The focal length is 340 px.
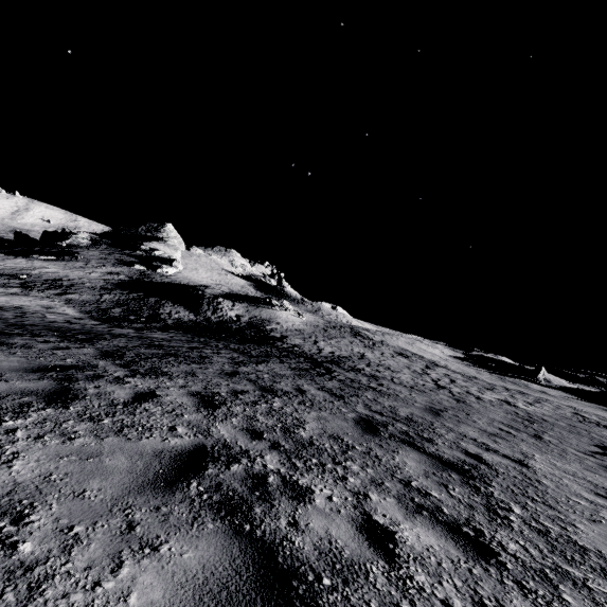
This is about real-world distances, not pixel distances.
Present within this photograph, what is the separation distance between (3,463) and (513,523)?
16.5 ft

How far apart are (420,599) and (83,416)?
3932mm

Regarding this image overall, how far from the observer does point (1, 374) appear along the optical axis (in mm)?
5075

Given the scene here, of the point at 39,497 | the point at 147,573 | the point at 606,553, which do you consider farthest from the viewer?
the point at 606,553

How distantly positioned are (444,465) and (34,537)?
16.8ft

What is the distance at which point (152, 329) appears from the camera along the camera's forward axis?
21203 mm

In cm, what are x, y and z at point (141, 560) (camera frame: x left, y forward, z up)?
(99, 209, -158)

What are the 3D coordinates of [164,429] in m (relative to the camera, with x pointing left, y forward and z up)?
(1.74, 4.28, -1.59)

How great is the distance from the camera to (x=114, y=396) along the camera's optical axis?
16.8 ft

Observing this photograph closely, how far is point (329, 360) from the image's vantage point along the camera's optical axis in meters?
18.7

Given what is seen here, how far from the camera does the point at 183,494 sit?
294 centimetres

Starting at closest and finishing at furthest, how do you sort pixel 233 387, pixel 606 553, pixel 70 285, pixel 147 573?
pixel 147 573, pixel 606 553, pixel 233 387, pixel 70 285

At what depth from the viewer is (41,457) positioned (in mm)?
3022

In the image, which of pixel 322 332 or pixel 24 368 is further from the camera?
pixel 322 332

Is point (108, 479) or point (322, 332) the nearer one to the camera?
point (108, 479)

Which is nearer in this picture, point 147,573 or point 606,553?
point 147,573

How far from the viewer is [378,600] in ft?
7.13

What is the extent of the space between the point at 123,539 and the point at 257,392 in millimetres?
5263

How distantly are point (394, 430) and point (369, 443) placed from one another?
4.63 feet

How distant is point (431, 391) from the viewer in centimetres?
1442

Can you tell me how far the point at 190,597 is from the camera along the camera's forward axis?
74.7 inches

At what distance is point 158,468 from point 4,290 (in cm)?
3050

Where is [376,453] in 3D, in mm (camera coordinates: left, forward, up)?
(-1105, 5132, -2281)
